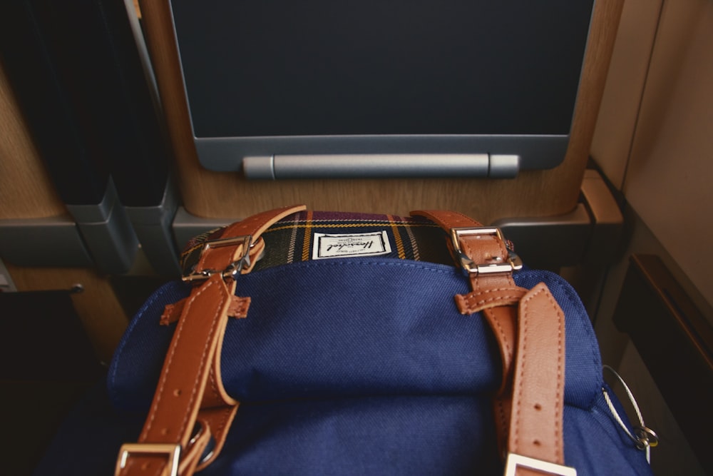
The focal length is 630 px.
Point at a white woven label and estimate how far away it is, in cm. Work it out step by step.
Position in the image: (350, 245)
Edges: (312, 247), (388, 243)
Apparent size = √((388 - 312)² + (247 - 243)²) = 76 px
Actual size ≈ 5.0 cm
Depth = focal length · actual size / apparent size = 630 · 5.0 / 76 = 41.4 cm
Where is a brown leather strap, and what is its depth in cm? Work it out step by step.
Position in the image: (538, 378)
Edges: (537, 457), (541, 282)
Apparent size = √((541 - 537)² + (457 - 282)²) = 175 px
Actual size ≈ 9.2 cm
Depth = focal length · actual size / apparent size = 630 · 9.2 / 175 = 33.1 cm
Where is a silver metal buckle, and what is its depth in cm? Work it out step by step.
Position in the image: (485, 267)
Edges: (450, 235), (521, 268)
Apparent size = √((521 - 450)² + (268 - 235)²) = 78 px
Actual size ≈ 4.6 cm
Depth = focal length · actual size / apparent size = 630 · 4.6 / 78 = 37.2 cm
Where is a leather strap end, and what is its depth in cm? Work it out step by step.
Position in the image: (488, 299)
Edges: (455, 305), (526, 292)
Apparent size = √((526 - 455)² + (305 - 292)²) = 72 px
Actual size ≈ 4.1 cm
Depth = focal length · actual size / apparent size = 630 · 4.1 / 72 = 35.9 cm
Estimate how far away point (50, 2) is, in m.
0.393
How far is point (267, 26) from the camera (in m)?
0.421
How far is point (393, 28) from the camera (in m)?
0.422
